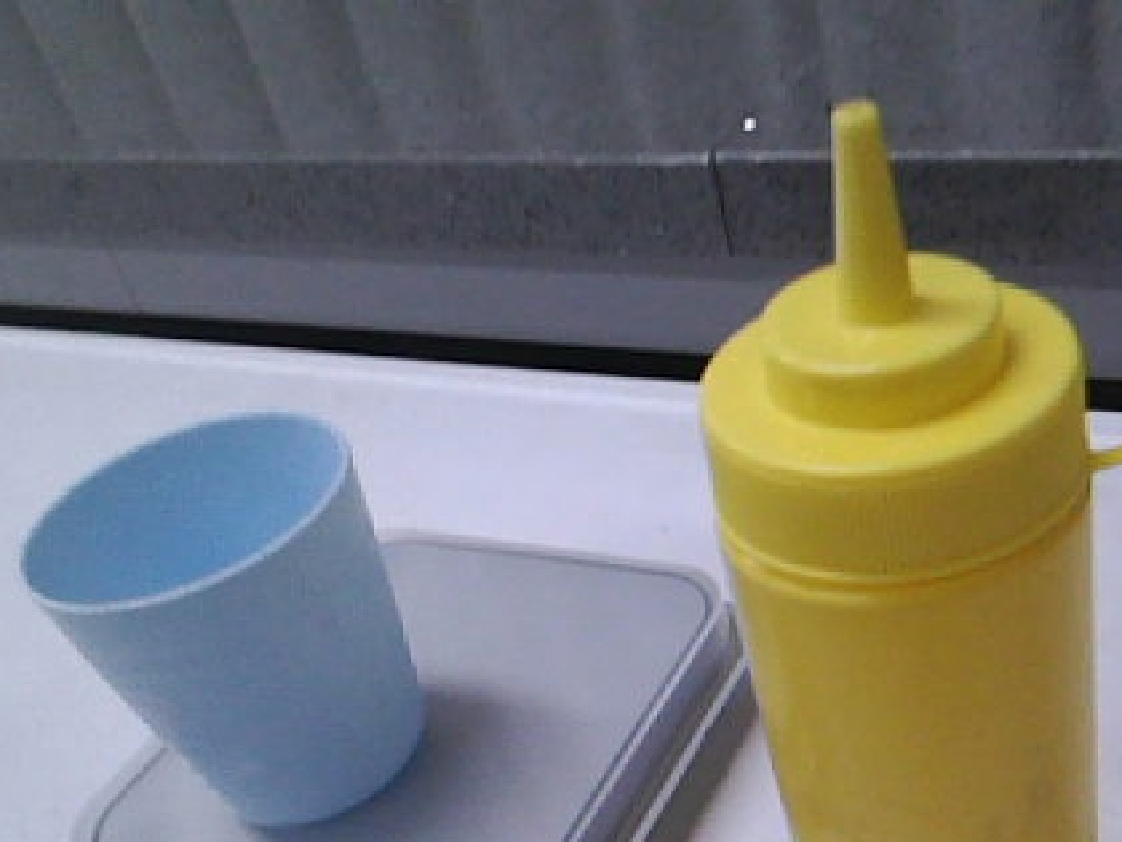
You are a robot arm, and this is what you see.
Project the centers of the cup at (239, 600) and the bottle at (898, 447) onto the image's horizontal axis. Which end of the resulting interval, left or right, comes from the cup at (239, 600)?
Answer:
left
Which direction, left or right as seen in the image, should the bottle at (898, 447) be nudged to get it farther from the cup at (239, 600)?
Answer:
right
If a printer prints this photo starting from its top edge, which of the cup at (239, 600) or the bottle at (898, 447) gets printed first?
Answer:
the bottle
